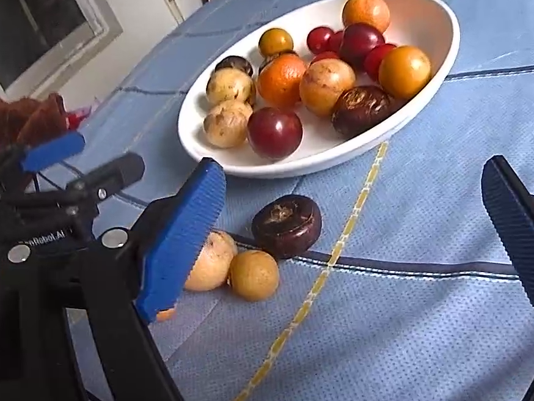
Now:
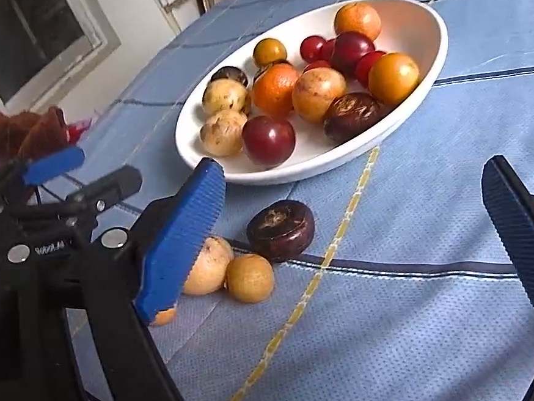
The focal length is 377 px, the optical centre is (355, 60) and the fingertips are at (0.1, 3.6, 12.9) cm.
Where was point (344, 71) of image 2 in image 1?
[353, 63]
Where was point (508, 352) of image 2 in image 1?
[520, 355]
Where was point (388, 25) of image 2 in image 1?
[398, 18]
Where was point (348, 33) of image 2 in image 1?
[357, 24]
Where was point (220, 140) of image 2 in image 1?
[225, 131]
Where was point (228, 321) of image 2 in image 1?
[230, 319]
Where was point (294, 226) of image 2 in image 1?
[300, 222]
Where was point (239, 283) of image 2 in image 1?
[243, 280]
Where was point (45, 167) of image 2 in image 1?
[44, 154]
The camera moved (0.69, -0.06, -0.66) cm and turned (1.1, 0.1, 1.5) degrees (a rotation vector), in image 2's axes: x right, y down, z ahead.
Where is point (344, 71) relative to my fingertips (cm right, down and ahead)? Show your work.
Same point in image 1: (353, 63)
Lens distortion: small
With the camera's turn undone = (353, 63) rotated by (-1.1, -0.1, -1.5) degrees = (353, 70)
Parallax in x = 353 - 344 = 9 px, too small to triangulate
Depth ≈ 32.6 cm
Right of the camera = (x - centre x) × depth / focal length = (344 - 355) × 32.6 / 377 = -1.0 cm
Down from the camera = (y - centre y) × depth / focal length = (71 - 60) × 32.6 / 377 = 1.0 cm
From the fingertips = (right, down, depth) - fingertips = (-1.0, 1.0, 32.6) - (0.1, 3.6, 12.9) = (-1.1, -2.6, 19.7) cm
Between the fingers? no
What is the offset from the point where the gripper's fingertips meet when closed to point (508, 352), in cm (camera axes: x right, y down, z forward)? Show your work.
Same point in image 1: (520, 355)
Lens distortion: too large to triangulate
Depth ≈ 11.3 cm
Right of the camera ≈ 6.4 cm
Down from the camera ≈ 12.3 cm
From the fingertips = (right, down, depth) - fingertips = (6.4, 12.3, 11.3) - (0.1, 3.6, 12.9) = (6.3, 8.7, -1.6) cm
Between the fingers? no
